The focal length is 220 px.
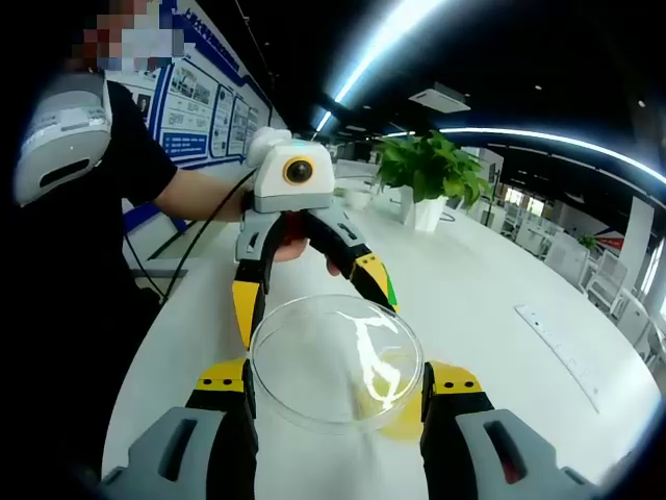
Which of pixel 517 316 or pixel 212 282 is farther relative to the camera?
pixel 517 316

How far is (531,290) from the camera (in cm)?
41.0

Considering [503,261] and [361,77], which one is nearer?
[503,261]

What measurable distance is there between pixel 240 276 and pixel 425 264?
1.263 ft

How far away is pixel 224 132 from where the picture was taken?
2.608 m

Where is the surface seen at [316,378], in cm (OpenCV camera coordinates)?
(-1.6, 7.0, 11.3)

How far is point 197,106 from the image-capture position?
158.5 cm

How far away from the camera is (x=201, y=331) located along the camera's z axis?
186 mm

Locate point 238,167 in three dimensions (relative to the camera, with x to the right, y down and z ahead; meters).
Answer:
(-2.052, -1.765, 3.695)

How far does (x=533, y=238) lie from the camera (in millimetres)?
3002

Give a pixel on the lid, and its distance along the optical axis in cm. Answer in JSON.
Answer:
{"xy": [335, 359], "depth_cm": 12.6}

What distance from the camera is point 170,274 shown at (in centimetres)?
37.0

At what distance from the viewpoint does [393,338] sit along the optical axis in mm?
140

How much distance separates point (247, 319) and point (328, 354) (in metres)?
0.055

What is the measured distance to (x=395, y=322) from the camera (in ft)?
0.487

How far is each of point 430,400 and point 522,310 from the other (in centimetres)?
40.4

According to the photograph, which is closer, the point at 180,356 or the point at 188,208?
the point at 180,356

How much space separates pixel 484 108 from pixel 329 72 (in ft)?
9.866

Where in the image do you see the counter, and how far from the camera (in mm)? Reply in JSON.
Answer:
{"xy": [478, 302], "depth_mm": 330}

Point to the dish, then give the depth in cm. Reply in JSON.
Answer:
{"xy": [401, 417], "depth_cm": 14.4}
